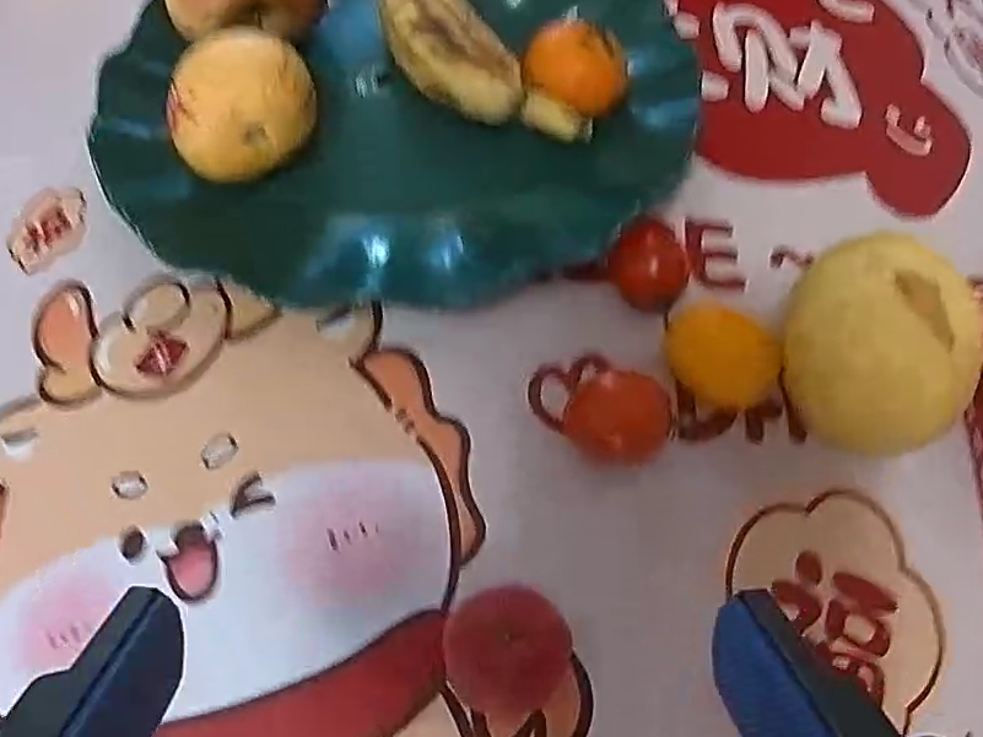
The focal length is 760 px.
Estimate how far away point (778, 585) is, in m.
0.208
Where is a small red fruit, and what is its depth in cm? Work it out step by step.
Pixel: (507, 643)
Opposite edges: (443, 649), (572, 649)
Apparent span = 572 - 443 = 129 px
Actual span ≈ 3.3 cm
Depth = focal length * actual span / apparent span = 760 * 3.3 / 129 = 19.4 cm
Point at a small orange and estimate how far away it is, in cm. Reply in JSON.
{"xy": [576, 61], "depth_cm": 25.2}
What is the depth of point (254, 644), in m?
0.205
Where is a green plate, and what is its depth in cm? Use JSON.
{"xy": [405, 200], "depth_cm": 26.1}
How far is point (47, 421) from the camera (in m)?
0.236
